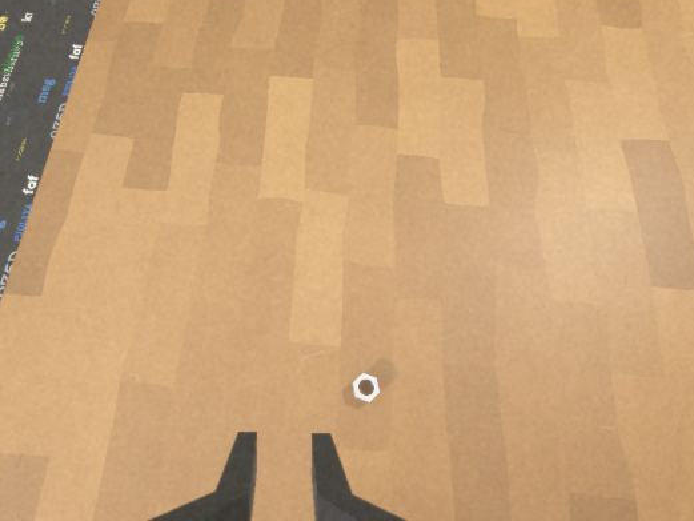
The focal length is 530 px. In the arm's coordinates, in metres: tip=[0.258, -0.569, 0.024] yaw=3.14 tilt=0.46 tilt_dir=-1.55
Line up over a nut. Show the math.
Nut: at (373, 385)
Where the gripper would land: (287, 450)
Error right in the image ≈ 0.035 m
Error up in the image ≈ 0.024 m
Image right, in the arm's axes = (cos(yaw), sin(yaw)) = (cos(3.14), sin(3.14)) = (-1.000, 0.002)
Image up, in the arm's axes = (-sin(yaw), cos(yaw)) = (-0.002, -1.000)
Move = error right * image right + error up * image up = 0.035 * (-1.000, 0.002) + 0.024 * (-0.002, -1.000) = (-0.035, -0.024) m
Target = tip + move = (0.258, -0.569) + (-0.035, -0.024) = (0.223, -0.593) m
Distance to move = sqrt((-0.035)^2 + (-0.024)^2) = 0.042 m
Lined up already (within 0.02 m)? 0.042 >= 0.02, so no
